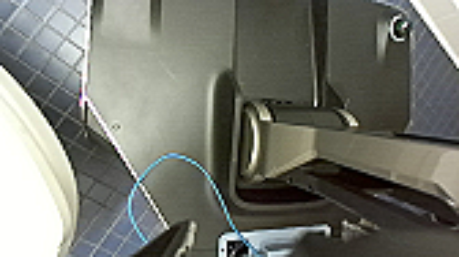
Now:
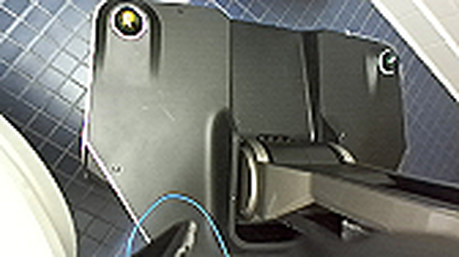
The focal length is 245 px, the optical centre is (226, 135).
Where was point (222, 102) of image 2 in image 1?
[225, 63]
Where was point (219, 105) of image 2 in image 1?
[222, 66]
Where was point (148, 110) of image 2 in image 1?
[149, 68]
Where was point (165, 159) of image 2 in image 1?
[166, 119]
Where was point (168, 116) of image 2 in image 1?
[169, 74]
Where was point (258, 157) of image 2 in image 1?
[260, 116]
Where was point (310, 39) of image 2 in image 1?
[319, 1]
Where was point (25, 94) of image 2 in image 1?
[23, 54]
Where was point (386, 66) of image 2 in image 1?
[397, 33]
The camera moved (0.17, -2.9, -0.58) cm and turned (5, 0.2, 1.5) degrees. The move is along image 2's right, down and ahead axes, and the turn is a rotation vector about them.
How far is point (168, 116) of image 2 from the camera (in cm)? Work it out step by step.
In image 1: (169, 74)
Lens distortion: small
Corrected for the turn = (169, 74) rotated by (-5, -0.2, -1.5) degrees = (168, 98)
Disparity in y = 98 − 116 = -18 px
Pixels from centre = 98 − 135 = -37 px
Depth = (focal length × move down − pixels from centre × move ahead) ÷ disparity = (245 × (-2.9) − (-37) × (-0.58)) ÷ (-18) = (-710.5 − 21.46) ÷ (-18) = -731.96 ÷ (-18) = 40.7 cm
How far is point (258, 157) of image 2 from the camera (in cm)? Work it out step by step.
In image 1: (260, 116)
Lens distortion: small
Corrected for the turn = (260, 116) rotated by (-5, -0.2, -1.5) degrees = (259, 137)
Disparity in y = 137 − 157 = -20 px
Pixels from centre = 137 − 135 = 2 px
Depth = (focal length × move down − pixels from centre × move ahead) ÷ disparity = (245 × (-2.9) − 2 × (-0.58)) ÷ (-20) = (-710.5 − (-1.16)) ÷ (-20) = -709.34 ÷ (-20) = 35.5 cm
